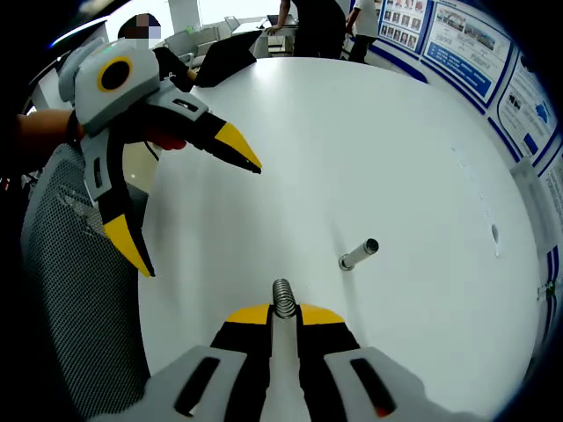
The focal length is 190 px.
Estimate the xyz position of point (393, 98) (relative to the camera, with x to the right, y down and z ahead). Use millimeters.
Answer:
(277, -306, 341)

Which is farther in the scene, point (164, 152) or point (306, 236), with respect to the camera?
point (164, 152)

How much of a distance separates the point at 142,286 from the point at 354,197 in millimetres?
268

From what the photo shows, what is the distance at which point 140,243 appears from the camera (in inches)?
3.88

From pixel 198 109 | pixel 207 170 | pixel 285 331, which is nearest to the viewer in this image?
pixel 198 109

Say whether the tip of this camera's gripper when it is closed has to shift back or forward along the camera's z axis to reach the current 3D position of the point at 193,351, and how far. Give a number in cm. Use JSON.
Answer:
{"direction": "back", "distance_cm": 7.6}

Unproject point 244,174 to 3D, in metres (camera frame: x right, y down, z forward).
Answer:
(-0.048, -0.052, 0.217)

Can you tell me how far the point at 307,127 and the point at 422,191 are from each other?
19.8 centimetres

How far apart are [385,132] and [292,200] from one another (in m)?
0.22

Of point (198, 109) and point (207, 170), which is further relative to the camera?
point (207, 170)

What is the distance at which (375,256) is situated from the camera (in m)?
0.17

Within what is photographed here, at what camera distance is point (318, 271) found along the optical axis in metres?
0.17

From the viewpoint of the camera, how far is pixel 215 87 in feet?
1.11

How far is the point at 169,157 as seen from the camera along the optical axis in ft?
0.77

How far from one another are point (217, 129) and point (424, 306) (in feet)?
0.88

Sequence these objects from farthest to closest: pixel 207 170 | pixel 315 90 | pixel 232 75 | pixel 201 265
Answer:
pixel 232 75
pixel 315 90
pixel 207 170
pixel 201 265

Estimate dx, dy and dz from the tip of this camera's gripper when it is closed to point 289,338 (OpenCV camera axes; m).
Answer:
(0.000, 0.046, 0.016)

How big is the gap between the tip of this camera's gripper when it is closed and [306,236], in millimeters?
75

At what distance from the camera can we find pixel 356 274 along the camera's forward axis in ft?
0.55

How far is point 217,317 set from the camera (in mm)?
148

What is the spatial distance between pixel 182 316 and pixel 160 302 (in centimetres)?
3.1

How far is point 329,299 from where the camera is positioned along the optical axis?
0.16 metres

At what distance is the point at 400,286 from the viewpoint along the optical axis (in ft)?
0.53

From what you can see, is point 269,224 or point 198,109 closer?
point 198,109

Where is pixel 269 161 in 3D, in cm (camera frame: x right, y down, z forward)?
(-1.9, -7.1, 22.6)

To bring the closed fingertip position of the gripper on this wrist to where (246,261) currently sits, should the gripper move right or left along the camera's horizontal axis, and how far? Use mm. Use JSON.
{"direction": "left", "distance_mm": 41}

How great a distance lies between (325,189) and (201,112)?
152 millimetres
